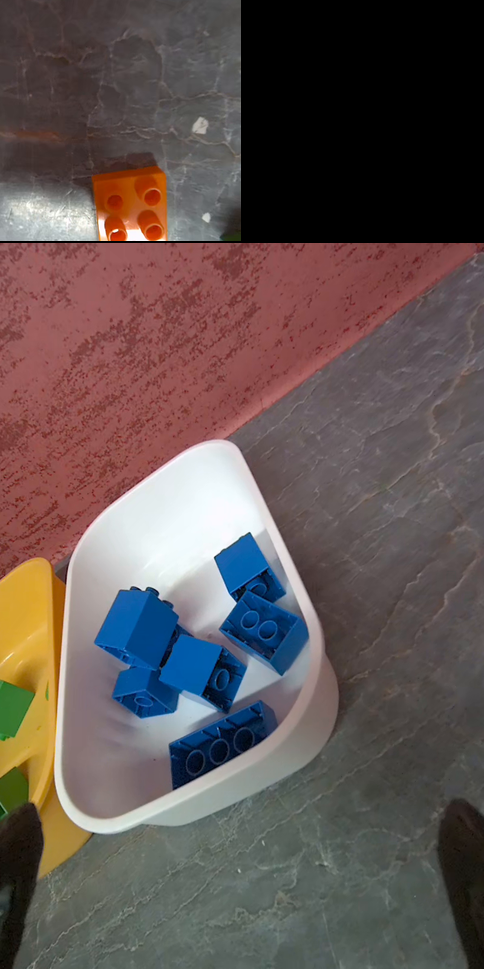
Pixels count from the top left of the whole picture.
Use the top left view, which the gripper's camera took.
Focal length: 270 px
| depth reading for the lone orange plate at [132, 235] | 12.8 centimetres |
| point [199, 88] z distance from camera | 13.5 centimetres |
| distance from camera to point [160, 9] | 12.5 centimetres |
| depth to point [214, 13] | 13.1 centimetres |
